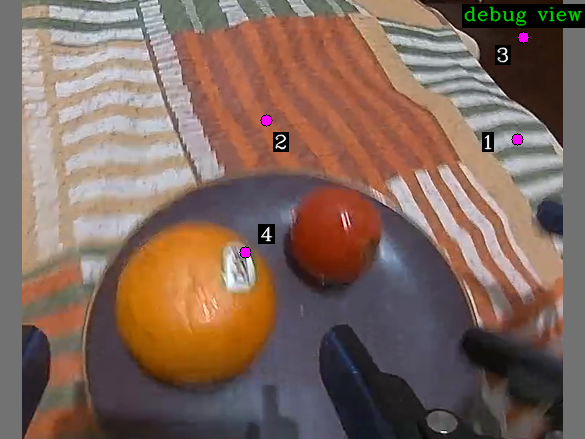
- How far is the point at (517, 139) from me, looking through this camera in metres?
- 0.351 m
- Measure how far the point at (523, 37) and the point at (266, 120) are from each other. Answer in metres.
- 2.013 m
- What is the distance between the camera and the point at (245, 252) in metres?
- 0.175 m
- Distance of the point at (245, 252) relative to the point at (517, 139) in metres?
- 0.294 m
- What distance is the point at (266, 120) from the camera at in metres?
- 0.295 m
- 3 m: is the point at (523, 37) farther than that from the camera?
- no
